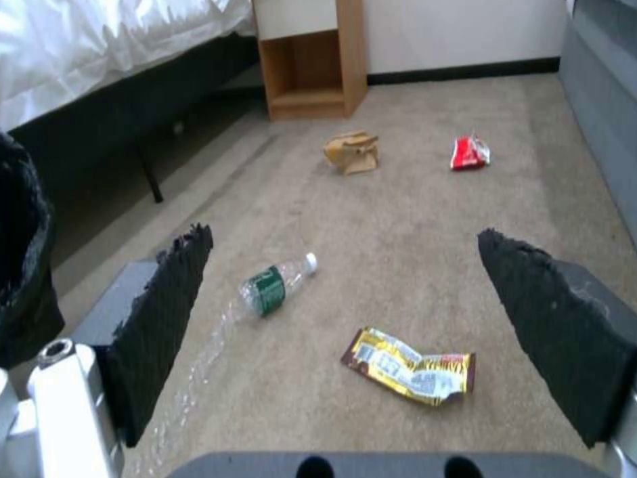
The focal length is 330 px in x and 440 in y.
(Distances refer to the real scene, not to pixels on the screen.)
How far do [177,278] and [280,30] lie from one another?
1.488 meters

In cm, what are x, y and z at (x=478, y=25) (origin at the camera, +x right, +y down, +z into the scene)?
(72.2, -72.0, 146.3)

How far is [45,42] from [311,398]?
843mm

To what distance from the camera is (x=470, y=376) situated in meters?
0.468

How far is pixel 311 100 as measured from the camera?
1512 mm

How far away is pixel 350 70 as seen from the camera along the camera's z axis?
57.40 inches

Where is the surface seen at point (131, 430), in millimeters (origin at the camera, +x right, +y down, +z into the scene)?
(-44, 34, 76)

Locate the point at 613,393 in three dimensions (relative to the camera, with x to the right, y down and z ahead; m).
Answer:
(0.065, 0.025, 0.071)

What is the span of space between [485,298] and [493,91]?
41.50 inches

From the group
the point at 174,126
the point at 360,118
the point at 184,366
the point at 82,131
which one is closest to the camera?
the point at 184,366

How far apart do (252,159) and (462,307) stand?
92.6 centimetres

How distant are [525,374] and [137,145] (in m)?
1.143

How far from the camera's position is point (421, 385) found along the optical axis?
0.499m

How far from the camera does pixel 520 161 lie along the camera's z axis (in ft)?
3.108

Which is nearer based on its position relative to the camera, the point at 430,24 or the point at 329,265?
the point at 329,265

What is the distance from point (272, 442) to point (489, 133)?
103.6cm

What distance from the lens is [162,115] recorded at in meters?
1.140

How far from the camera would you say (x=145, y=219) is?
1.085 metres

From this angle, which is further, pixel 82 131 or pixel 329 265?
pixel 82 131

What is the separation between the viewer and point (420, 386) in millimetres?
499

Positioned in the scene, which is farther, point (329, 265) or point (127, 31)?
point (127, 31)

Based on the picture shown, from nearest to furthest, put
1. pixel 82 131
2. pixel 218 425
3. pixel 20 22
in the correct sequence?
1. pixel 218 425
2. pixel 20 22
3. pixel 82 131

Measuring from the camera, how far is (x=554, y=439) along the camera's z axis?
0.429 m
